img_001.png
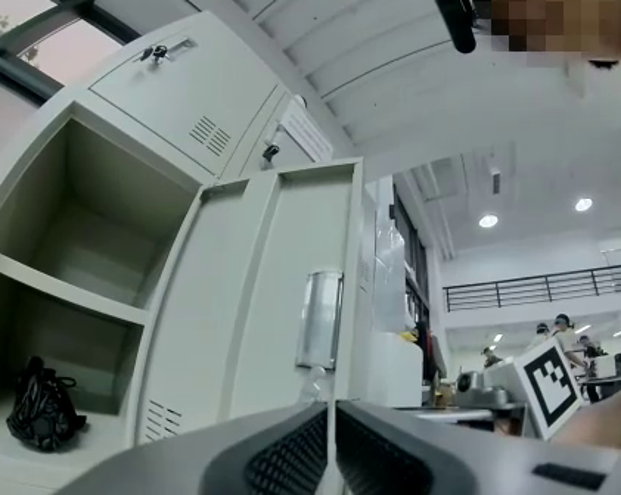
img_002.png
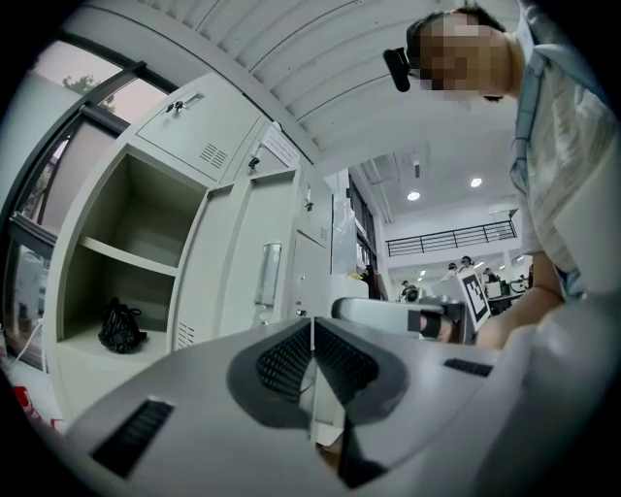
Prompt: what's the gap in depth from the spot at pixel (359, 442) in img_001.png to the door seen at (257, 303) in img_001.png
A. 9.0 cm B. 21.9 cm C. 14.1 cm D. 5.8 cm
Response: C

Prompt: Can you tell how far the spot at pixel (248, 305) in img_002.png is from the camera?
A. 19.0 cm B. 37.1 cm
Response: A

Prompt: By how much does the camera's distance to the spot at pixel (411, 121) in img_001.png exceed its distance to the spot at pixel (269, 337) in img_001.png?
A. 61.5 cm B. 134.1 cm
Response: B

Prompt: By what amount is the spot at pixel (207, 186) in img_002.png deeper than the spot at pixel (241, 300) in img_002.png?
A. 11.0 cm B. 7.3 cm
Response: A

